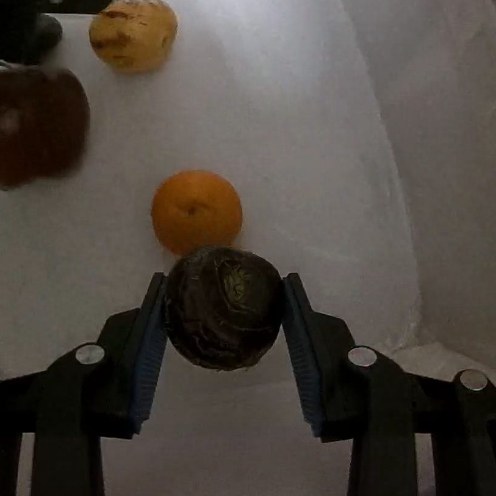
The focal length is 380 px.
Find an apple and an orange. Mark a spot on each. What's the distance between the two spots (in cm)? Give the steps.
Apple: at (24, 127), depth ≈ 14.6 cm
Orange: at (196, 209), depth ≈ 15.8 cm
Gap in the image plane ≈ 8.3 cm
Depth gap = 15.8 − 14.6 = 1.2 cm
Total distance = √(gap in the image plane² + depth gap²) = √(8.3² + 1.2²) = 8.4 cm
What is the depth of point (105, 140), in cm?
19.4
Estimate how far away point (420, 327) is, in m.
0.164
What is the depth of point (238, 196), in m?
0.171
